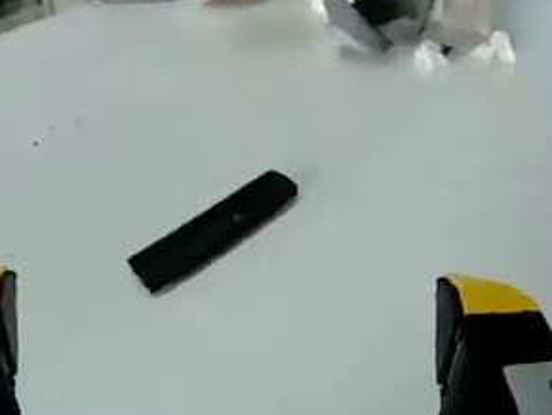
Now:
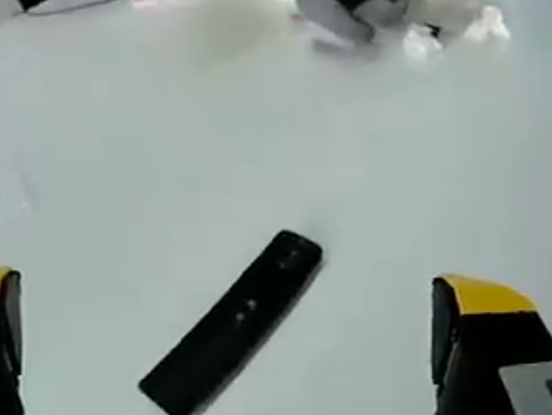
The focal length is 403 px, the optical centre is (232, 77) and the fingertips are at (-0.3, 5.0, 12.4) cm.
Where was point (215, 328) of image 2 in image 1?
[203, 227]
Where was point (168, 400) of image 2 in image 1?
[150, 277]
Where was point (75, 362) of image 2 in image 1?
[83, 244]
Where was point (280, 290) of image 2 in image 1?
[260, 210]
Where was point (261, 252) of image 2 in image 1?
[249, 182]
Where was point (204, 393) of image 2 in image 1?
[181, 272]
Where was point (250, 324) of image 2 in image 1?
[232, 229]
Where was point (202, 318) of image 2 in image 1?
[194, 219]
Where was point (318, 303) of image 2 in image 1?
[289, 227]
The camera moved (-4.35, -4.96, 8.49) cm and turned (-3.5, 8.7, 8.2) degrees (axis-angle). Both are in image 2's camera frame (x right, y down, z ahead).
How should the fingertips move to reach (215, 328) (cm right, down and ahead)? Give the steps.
Match in image 1: (203, 227)
Lens distortion: too large to triangulate
Depth by eye ~ 21.4 cm
Right of the camera ~ -1.1 cm
Down from the camera ~ 15.5 cm
From the fingertips = (right, down, depth) - fingertips = (-1.1, 15.5, 21.4) - (-0.3, 5.0, 12.4) = (-0.8, 10.5, 9.0) cm
Is that point where the fingertips would close? no
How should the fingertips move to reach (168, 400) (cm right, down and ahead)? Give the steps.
Match in image 1: (150, 277)
Lens distortion: too large to triangulate
Depth by eye ~ 17.5 cm
Right of the camera ~ -3.7 cm
Down from the camera ~ 18.7 cm
From the fingertips = (right, down, depth) - fingertips = (-3.7, 18.7, 17.5) - (-0.3, 5.0, 12.4) = (-3.4, 13.7, 5.1) cm
Is that point where the fingertips would close? no
